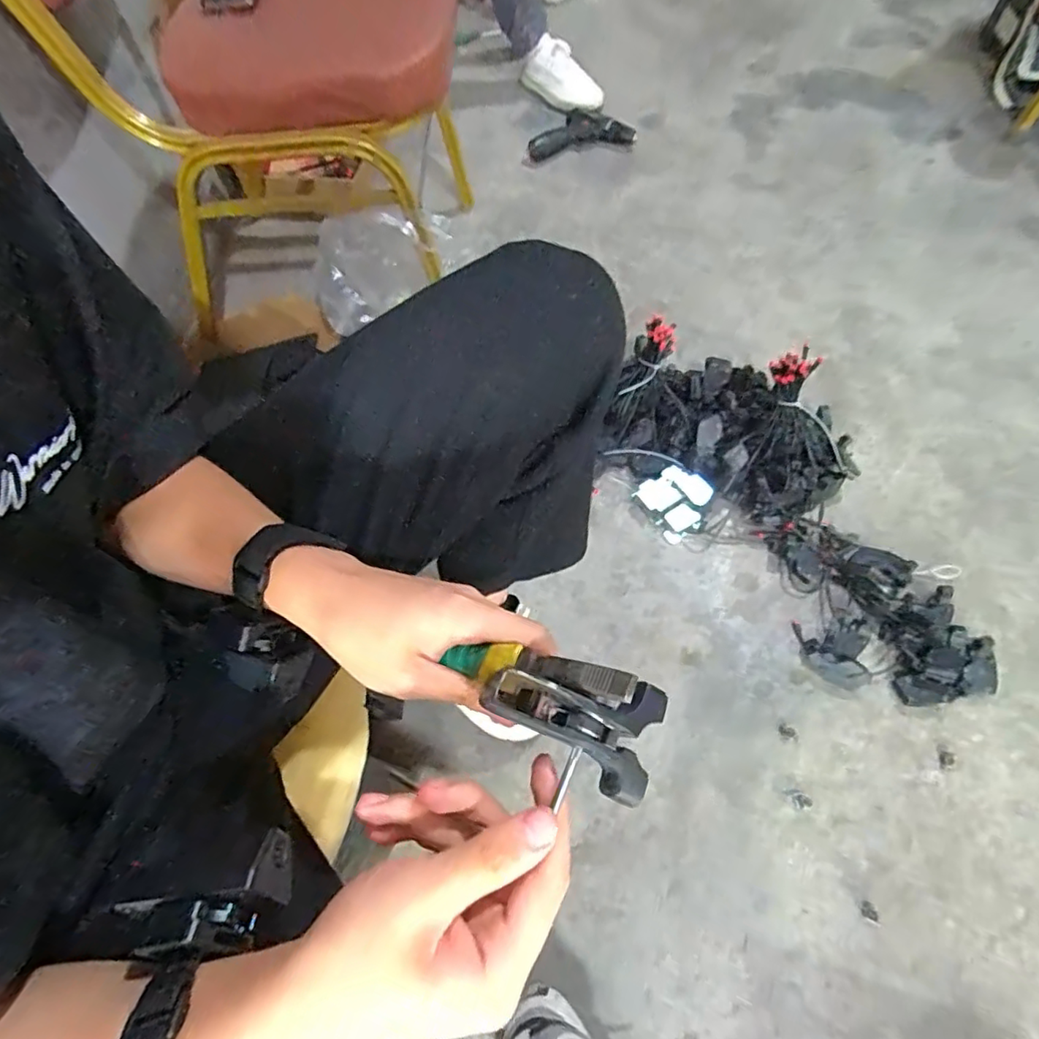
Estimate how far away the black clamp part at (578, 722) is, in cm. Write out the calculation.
Edge pixels: (487, 682), (648, 782)
Real span across the view ~ 8.1 cm
Span in pixels = sqrt((648 - 487)**2 + (782 - 682)**2) = 190 px
Focal length ~ 580 px
Distance = focal length * real span / span in pixels = 580 * 8.1 / 190 = 24.7 cm
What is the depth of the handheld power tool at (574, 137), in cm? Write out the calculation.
Edge pixels: (526, 150), (637, 131)
Real span across the view ~ 26.7 cm
Span in pixels = sqrt((637 - 526)**2 + (150 - 131)**2) = 113 px
Distance = focal length * real span / span in pixels = 580 * 26.7 / 113 = 137.0 cm
